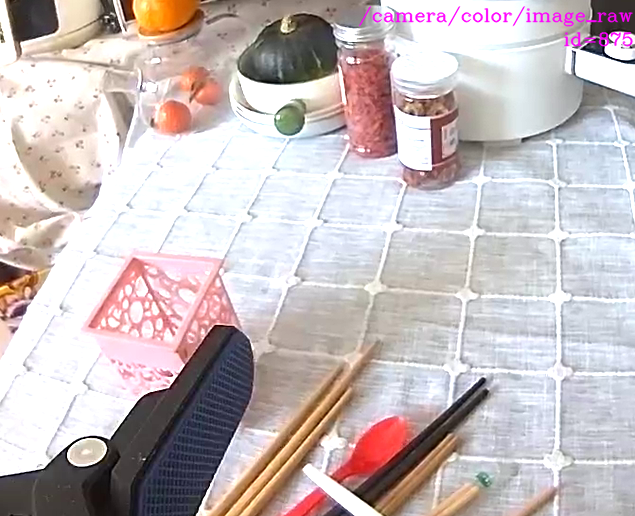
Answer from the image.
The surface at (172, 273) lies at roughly 0.390 metres from the camera.
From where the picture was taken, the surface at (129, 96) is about 0.753 metres away.
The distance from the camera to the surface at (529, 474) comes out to 0.323 metres.
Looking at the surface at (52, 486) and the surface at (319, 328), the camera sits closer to the surface at (52, 486).
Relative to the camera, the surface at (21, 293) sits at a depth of 0.837 metres.
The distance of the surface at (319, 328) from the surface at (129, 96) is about 0.484 metres.
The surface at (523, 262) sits 0.449 metres from the camera.
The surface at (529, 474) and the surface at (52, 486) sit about 0.311 metres from each other.
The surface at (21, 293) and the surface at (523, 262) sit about 0.747 metres from each other.
